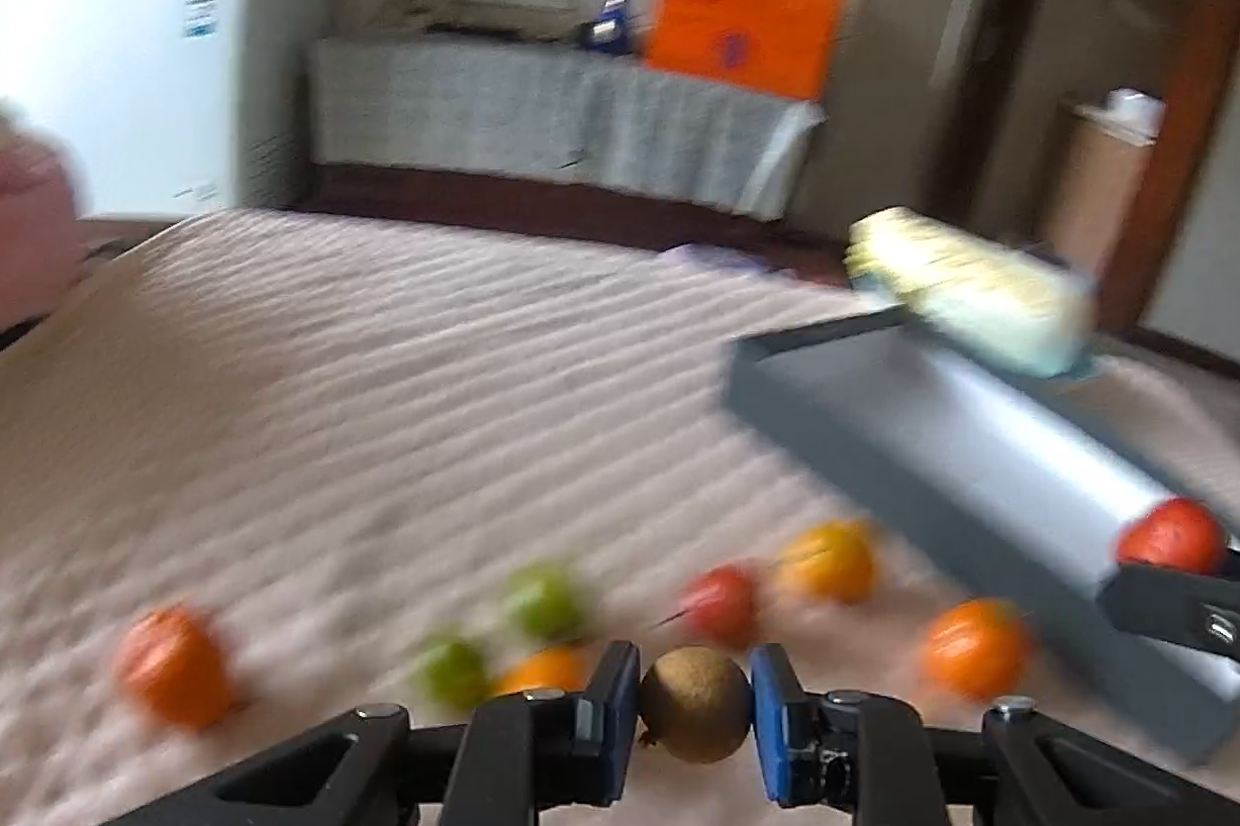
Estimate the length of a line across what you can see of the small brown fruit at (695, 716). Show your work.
Physical span ~ 2.2 cm
Edge pixels: (695, 646), (695, 763)
Span in pixels = 763 - 646 = 117 px
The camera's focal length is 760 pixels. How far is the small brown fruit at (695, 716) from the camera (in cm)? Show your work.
Depth = focal length * physical span / span in pixels = 760 * 2.2 / 117 = 14.3 cm
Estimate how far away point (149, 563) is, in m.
0.23
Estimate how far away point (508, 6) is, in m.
1.79
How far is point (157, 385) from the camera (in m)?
0.32
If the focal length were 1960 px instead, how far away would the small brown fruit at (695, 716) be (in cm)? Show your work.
Depth = focal length * physical span / span in pixels = 1960 * 2.2 / 117 = 36.9 cm
